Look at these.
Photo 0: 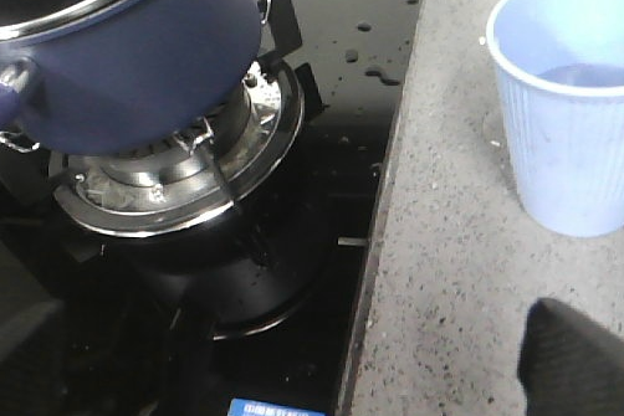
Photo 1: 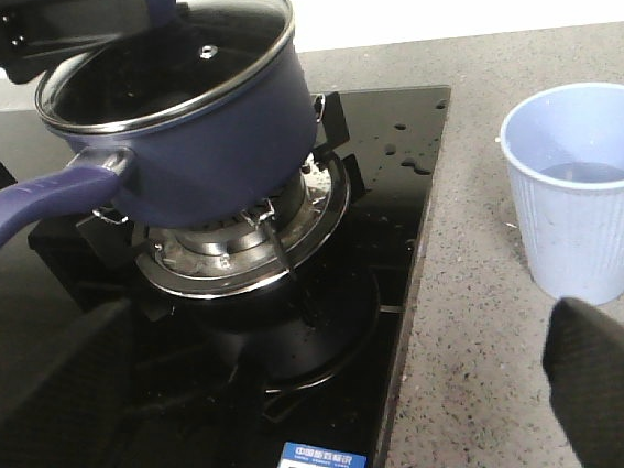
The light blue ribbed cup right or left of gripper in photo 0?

right

